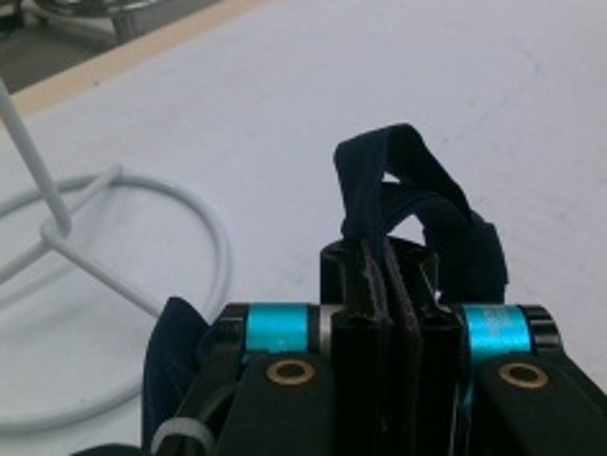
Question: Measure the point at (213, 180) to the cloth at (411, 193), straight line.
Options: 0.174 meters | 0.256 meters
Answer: 0.174 meters

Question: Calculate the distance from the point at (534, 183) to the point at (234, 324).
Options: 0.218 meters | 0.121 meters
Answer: 0.218 meters

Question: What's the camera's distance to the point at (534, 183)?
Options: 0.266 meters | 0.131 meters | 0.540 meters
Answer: 0.266 meters

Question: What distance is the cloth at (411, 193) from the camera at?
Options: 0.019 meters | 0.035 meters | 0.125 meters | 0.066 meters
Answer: 0.125 meters

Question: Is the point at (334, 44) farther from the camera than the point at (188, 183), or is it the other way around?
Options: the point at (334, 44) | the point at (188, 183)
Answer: the point at (334, 44)

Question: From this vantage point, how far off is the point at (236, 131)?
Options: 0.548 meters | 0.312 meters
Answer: 0.312 meters

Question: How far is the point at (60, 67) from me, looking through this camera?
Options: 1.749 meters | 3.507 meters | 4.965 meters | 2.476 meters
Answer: 1.749 meters

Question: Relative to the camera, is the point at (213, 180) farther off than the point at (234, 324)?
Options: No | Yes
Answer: Yes

